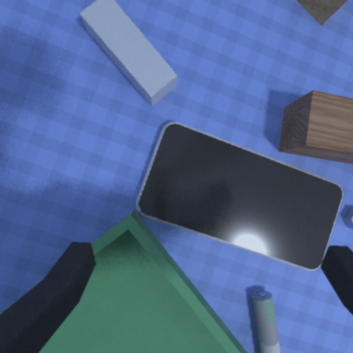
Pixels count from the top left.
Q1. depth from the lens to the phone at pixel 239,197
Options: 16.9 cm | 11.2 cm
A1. 16.9 cm

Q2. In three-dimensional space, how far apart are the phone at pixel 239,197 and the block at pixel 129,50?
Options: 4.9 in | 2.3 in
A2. 4.9 in

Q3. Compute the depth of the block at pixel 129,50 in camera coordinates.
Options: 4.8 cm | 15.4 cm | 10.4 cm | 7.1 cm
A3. 15.4 cm

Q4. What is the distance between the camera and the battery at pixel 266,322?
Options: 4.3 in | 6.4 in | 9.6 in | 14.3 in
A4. 6.4 in

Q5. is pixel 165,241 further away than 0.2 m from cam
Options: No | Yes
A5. No

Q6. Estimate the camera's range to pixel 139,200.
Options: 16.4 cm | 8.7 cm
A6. 16.4 cm

